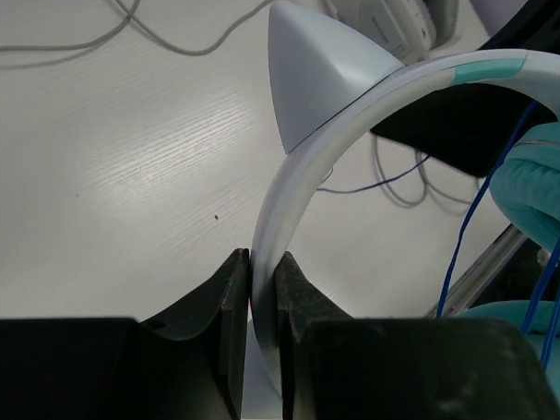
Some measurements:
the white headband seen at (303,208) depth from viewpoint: 118 mm
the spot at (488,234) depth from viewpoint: 555 mm
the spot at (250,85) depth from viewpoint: 437 mm
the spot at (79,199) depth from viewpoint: 339 mm
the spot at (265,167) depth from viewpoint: 424 mm
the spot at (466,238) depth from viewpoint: 534 mm
